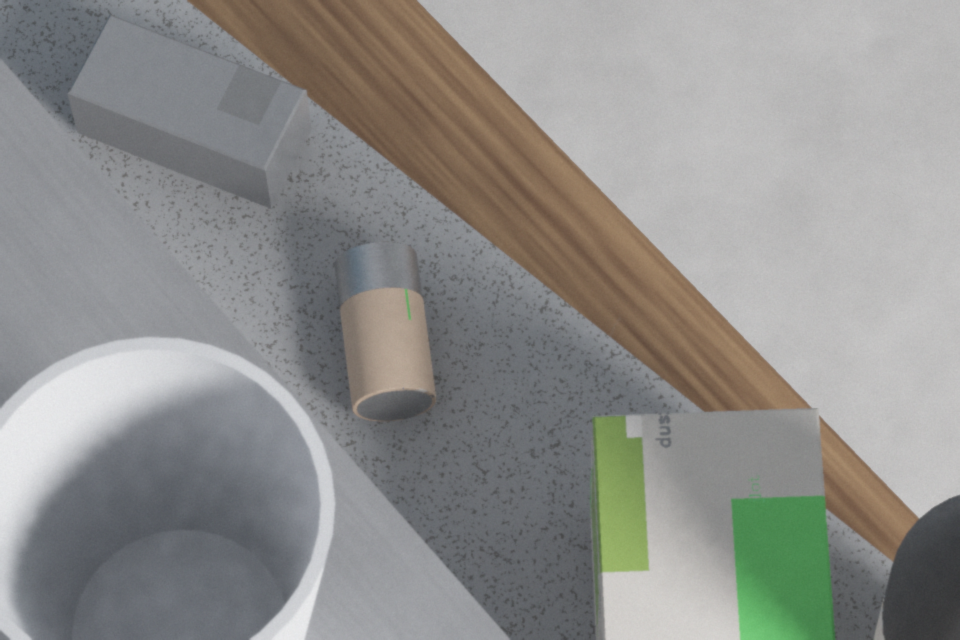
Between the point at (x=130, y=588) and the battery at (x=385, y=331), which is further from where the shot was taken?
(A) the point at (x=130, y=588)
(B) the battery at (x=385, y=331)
(B)
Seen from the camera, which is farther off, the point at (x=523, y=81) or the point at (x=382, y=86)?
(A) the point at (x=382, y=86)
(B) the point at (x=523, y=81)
(B)
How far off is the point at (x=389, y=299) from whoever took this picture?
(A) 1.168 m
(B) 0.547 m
(A)
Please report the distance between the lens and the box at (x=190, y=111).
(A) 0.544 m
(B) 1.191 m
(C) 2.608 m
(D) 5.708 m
(B)
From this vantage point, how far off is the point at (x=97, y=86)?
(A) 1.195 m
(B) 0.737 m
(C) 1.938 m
(A)
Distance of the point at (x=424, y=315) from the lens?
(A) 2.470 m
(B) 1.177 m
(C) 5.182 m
(B)
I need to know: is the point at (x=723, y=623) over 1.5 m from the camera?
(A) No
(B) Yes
(A)
